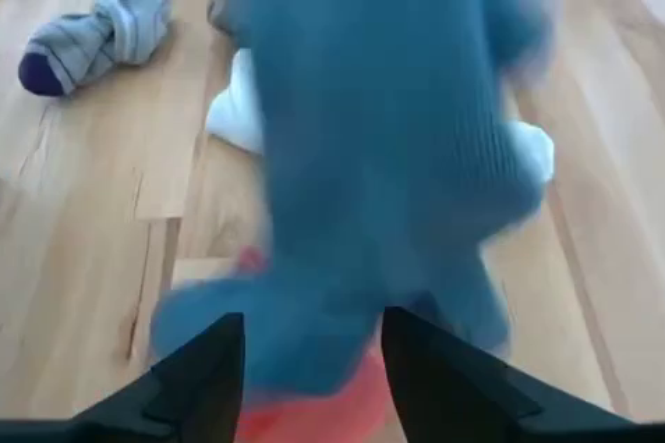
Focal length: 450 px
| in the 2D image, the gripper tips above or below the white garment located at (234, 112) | below |
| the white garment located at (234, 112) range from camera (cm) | 29.6 |
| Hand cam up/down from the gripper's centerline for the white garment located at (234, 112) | up |
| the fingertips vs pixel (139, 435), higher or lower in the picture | higher |
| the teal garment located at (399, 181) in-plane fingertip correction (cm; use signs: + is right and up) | 1.6, 3.8 |
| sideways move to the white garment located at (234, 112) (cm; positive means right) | -3.9 |
